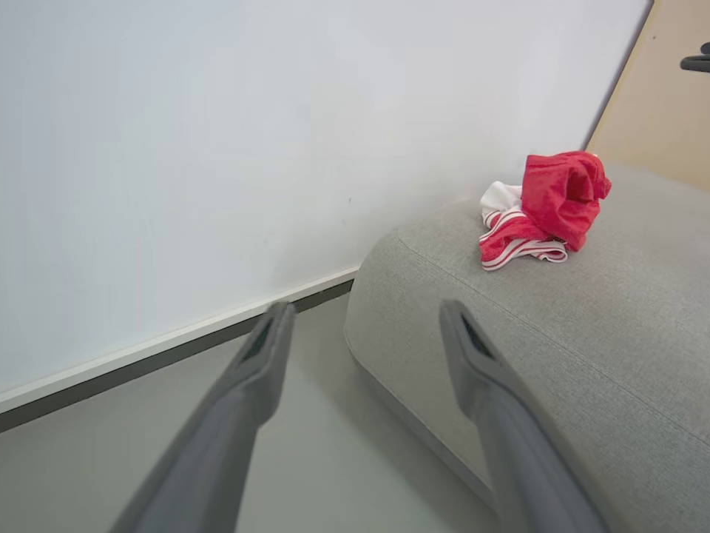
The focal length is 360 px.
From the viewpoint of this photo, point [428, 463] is 0.557 m away.
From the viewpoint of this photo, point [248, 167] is 0.538 m away.
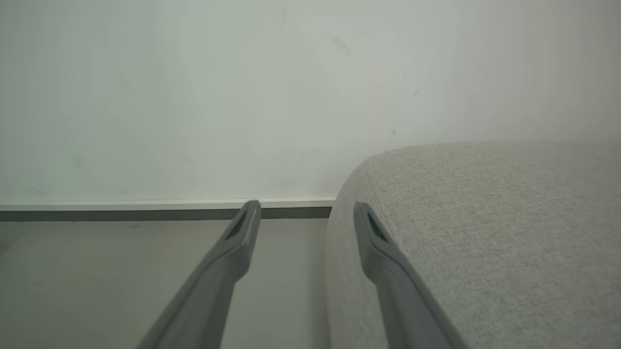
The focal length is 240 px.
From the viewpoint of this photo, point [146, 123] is 0.473 m away.
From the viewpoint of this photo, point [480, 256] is 0.149 m away.
